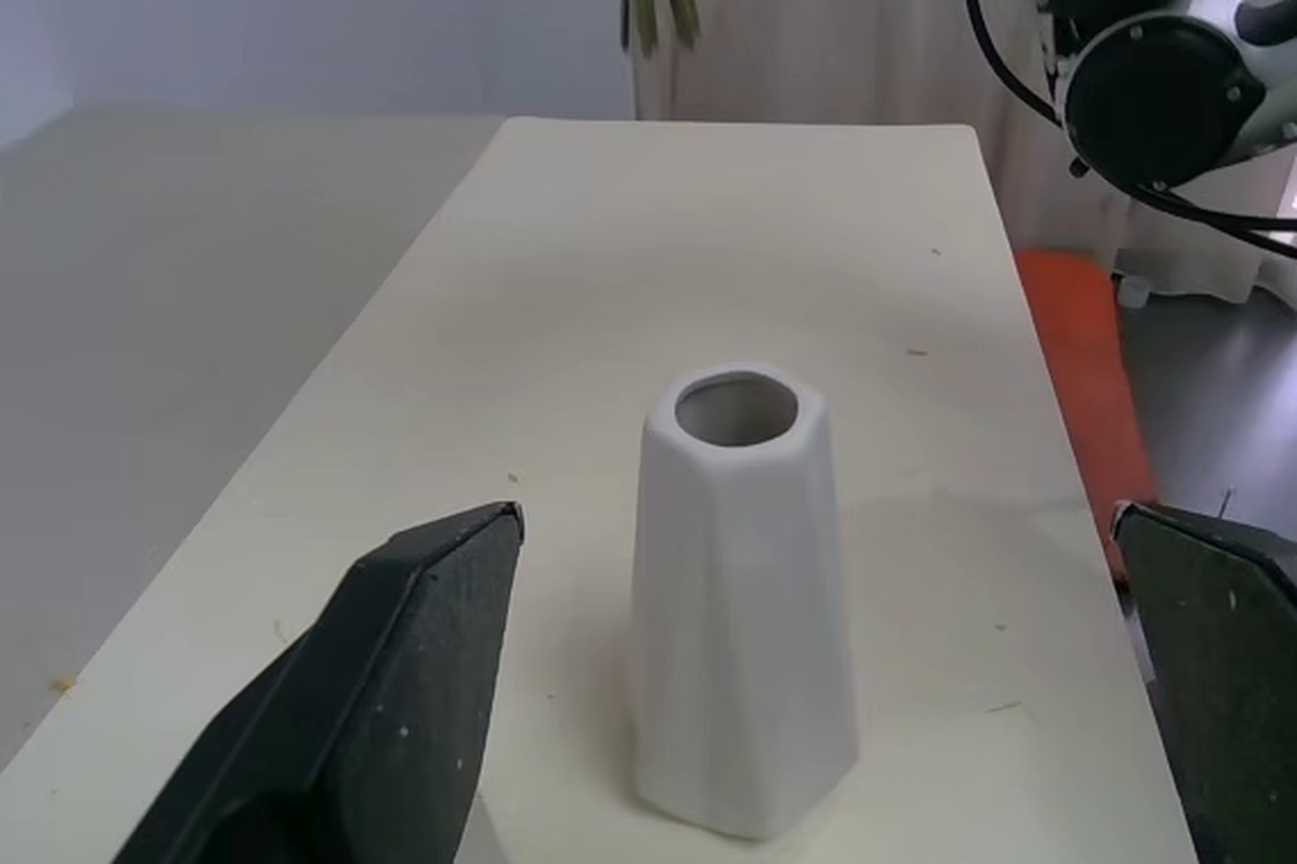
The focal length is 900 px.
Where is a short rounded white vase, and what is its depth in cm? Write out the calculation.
Pixel: (741, 685)
Edges: (634, 609), (839, 595)
Apparent size = √((839 - 634)² + (609 - 595)²) = 205 px
Physical size ≈ 5.3 cm
Depth = focal length × physical size / apparent size = 900 × 5.3 / 205 = 23.3 cm
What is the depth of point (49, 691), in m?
0.317
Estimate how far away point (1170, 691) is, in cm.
9.3
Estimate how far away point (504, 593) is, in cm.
9.7
